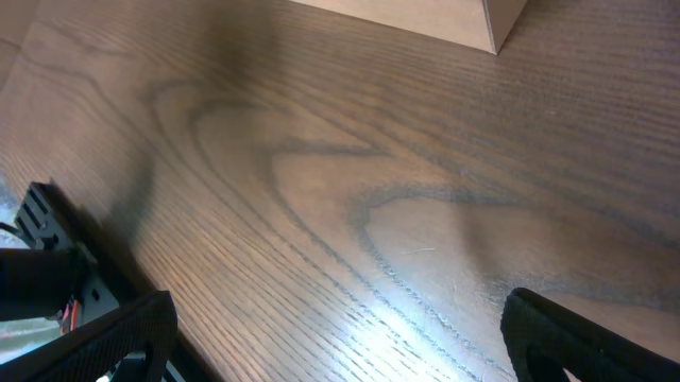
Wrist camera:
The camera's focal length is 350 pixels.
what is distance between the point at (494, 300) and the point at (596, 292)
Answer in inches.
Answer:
1.7 inches
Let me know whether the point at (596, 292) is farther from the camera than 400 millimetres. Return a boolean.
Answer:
false
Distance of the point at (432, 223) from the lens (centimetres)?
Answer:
19.8 centimetres
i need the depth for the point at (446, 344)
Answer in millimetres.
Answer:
182 millimetres
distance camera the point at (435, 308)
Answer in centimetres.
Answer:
18.9 centimetres
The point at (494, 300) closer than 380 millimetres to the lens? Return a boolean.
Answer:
true
